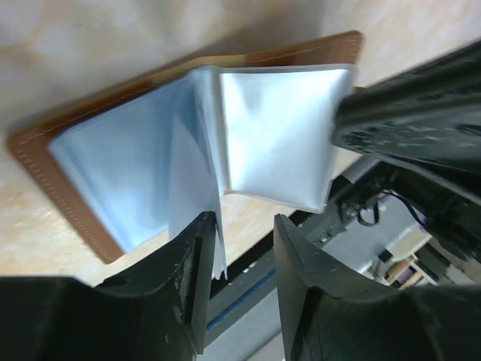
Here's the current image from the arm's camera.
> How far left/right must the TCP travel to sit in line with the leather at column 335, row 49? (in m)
right: 0.052
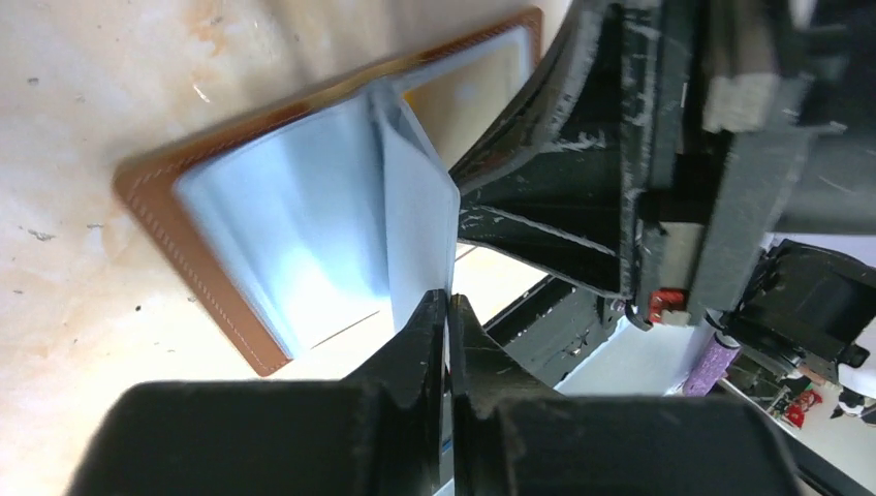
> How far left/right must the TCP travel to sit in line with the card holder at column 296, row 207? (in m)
left: 0.053
